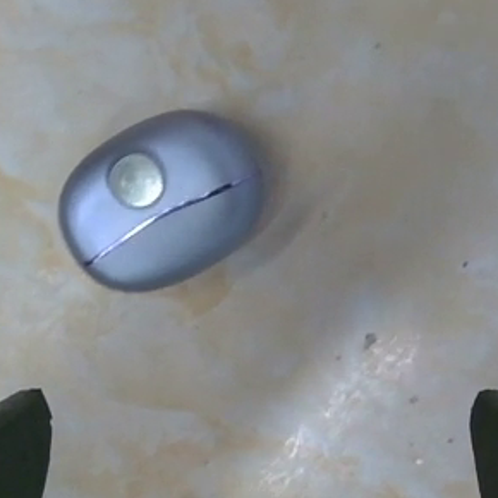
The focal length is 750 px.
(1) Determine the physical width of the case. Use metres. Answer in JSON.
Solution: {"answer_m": 0.064}
